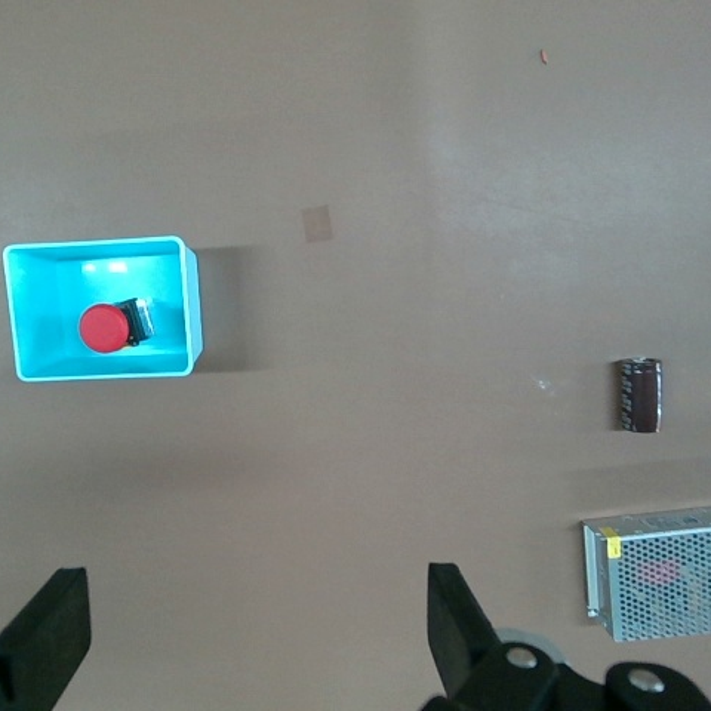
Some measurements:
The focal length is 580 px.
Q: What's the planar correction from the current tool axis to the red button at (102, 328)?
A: Left 14.1 cm / up 6.4 cm.
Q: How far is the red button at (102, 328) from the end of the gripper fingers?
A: 32.4 cm.
